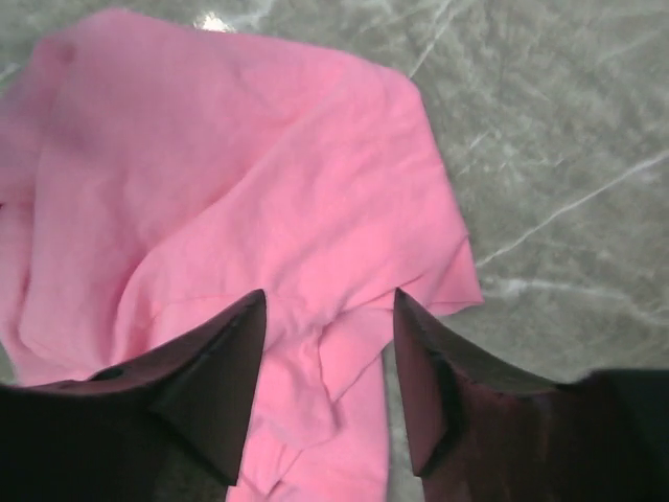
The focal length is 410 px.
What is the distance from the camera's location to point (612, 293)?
29.1 cm

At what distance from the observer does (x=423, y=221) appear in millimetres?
269

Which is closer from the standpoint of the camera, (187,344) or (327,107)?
(187,344)

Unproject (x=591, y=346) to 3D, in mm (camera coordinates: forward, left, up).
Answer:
(296, -180, -71)

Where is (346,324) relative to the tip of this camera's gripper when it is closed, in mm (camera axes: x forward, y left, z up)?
(148, -8, -36)

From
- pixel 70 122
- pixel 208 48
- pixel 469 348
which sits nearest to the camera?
pixel 469 348

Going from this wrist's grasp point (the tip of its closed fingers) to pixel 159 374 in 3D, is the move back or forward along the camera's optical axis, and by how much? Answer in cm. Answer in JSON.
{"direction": "back", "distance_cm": 7.4}

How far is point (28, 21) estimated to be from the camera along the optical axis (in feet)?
0.978

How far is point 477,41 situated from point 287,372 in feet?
0.884

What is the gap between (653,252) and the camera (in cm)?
28.6

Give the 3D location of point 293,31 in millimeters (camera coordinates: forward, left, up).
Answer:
(286, 35, 152)

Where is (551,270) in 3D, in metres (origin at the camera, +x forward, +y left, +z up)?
(0.292, -0.149, -0.015)

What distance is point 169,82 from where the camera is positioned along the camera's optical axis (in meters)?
0.267

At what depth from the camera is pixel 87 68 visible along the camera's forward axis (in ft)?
0.834

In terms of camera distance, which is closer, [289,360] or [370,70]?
[370,70]

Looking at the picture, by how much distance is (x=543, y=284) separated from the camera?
11.54 inches

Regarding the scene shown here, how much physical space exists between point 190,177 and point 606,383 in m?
0.269

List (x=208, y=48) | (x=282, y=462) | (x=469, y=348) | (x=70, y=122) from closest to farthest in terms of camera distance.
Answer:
(x=469, y=348), (x=70, y=122), (x=208, y=48), (x=282, y=462)

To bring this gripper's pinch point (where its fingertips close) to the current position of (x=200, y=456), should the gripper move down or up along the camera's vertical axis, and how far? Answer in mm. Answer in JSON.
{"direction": "down", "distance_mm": 24}

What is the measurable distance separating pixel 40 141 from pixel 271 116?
14.4 cm

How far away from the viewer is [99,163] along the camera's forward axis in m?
0.257

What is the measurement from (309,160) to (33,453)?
0.769ft

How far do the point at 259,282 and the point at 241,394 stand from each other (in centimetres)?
15.5

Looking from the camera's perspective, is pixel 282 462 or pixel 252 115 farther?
pixel 282 462

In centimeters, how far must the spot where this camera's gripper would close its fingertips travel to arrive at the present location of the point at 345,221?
12.4

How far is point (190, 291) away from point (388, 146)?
0.159m

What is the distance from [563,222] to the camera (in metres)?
0.288
